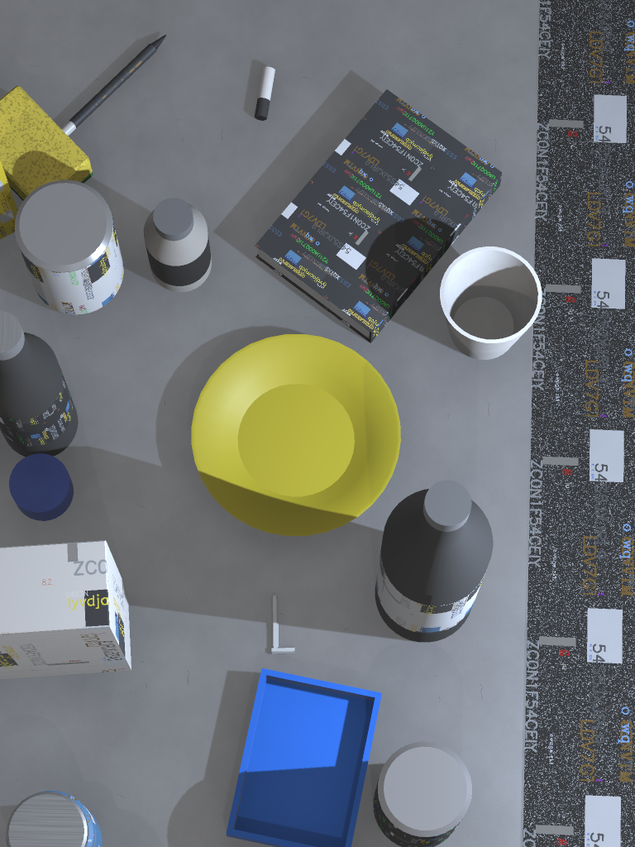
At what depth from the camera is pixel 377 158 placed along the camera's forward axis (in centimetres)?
174.4

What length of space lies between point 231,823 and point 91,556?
0.253m

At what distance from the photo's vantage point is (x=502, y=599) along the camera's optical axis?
1677 millimetres

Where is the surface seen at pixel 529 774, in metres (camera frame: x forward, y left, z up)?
(2.256, -0.219, -0.363)

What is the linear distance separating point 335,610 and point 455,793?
0.211 metres

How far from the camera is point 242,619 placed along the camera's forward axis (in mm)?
1672

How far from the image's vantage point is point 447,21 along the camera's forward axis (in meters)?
1.806

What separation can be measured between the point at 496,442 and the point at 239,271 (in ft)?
0.811

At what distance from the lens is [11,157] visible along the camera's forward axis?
1.736m

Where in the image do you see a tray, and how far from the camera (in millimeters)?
[303, 763], 1640 millimeters

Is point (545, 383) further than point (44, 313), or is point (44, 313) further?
point (545, 383)

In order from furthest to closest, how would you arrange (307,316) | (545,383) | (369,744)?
(545,383), (307,316), (369,744)

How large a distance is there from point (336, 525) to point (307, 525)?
0.074 feet

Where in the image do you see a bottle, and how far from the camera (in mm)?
(432, 562), 1459 mm

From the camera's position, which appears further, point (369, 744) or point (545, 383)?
point (545, 383)

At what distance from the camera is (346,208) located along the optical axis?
1.732 m

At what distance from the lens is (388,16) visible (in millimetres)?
1807

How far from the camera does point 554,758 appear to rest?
2260mm

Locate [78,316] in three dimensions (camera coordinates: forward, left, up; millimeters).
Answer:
(1737, 190, 85)
